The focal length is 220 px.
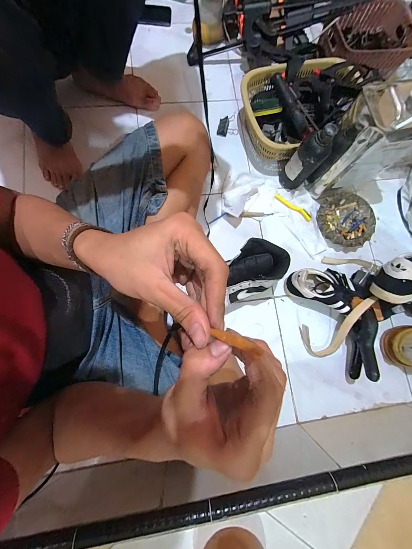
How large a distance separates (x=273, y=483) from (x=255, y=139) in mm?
754

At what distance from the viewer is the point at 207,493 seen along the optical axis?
1.178ft

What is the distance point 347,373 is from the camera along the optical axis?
53.3 centimetres

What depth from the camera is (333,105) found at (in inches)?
23.17

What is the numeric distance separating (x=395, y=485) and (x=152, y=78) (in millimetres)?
1075

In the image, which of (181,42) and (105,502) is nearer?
(105,502)

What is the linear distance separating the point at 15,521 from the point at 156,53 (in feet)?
3.762

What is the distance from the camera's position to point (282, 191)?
620 mm

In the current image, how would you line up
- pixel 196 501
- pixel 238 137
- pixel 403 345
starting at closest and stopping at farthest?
1. pixel 196 501
2. pixel 403 345
3. pixel 238 137

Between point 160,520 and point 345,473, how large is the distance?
30.3 centimetres

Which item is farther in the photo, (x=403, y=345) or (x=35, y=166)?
(x=35, y=166)

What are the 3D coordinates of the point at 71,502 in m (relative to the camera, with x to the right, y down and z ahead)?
(-0.234, 0.396, 0.386)

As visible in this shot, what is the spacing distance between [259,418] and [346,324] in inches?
19.06

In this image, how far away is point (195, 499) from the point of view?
1.159 feet

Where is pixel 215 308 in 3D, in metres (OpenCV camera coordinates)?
(0.006, 0.024, 0.154)

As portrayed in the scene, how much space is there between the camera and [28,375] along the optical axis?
256 mm

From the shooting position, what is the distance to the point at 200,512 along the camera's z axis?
1.122 feet

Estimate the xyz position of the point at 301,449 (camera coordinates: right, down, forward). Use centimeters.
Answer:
(18.4, 33.8, 42.8)

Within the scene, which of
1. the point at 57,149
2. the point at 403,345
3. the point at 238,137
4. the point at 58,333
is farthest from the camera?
the point at 238,137

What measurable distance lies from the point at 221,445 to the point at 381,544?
0.463 m

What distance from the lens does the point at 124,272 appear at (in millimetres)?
166

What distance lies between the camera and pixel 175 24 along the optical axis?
2.310 feet
